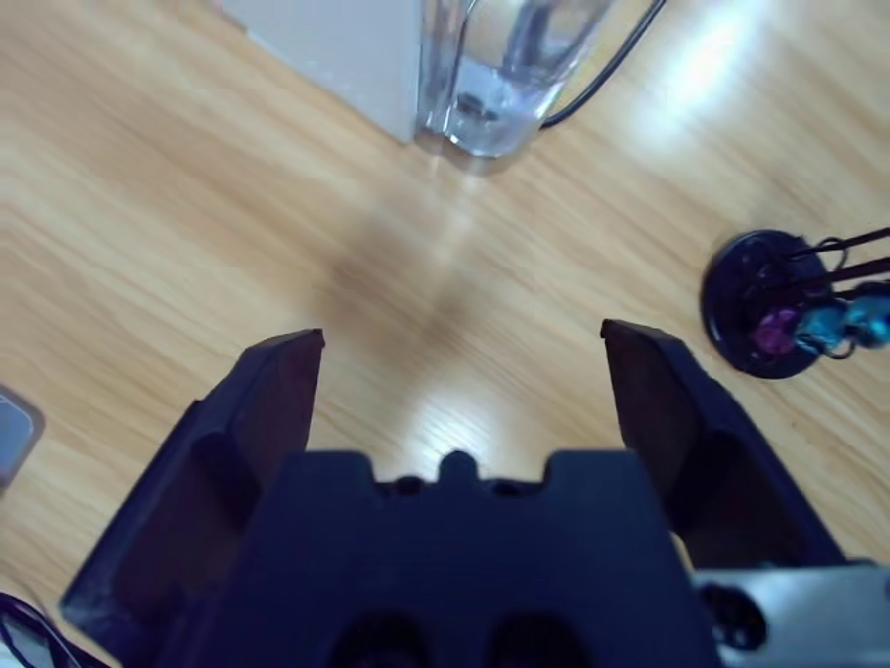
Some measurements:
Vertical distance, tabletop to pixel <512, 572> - 22.9 centimetres
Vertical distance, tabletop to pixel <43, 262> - 0.0 centimetres
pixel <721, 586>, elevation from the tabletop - 23.0 centimetres
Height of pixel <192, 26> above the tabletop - 0.0 centimetres
